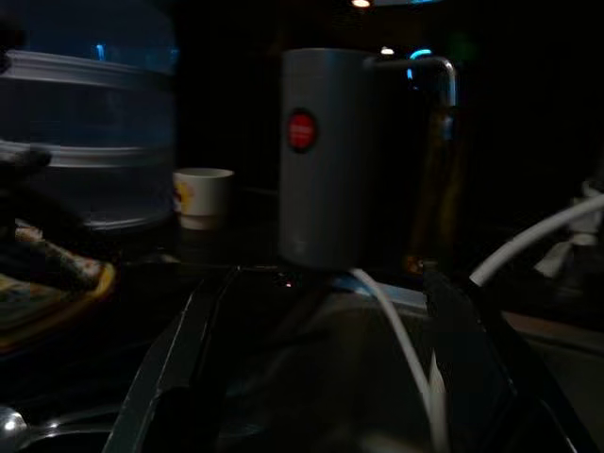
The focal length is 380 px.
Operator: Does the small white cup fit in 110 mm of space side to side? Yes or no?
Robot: yes
